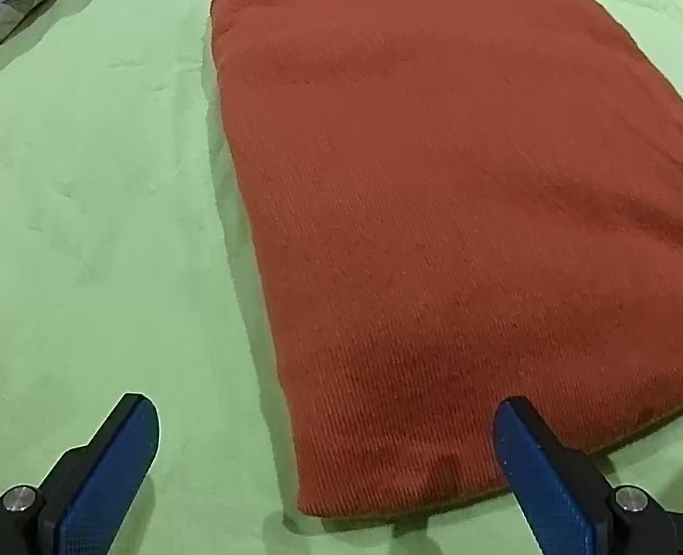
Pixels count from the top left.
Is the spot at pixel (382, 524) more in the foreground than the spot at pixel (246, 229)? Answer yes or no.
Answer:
yes
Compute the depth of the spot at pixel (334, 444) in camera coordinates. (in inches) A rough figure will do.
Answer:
5
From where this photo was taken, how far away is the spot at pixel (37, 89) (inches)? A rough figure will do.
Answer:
10
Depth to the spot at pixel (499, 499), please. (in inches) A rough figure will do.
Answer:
6
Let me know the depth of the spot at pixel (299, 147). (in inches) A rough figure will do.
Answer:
7
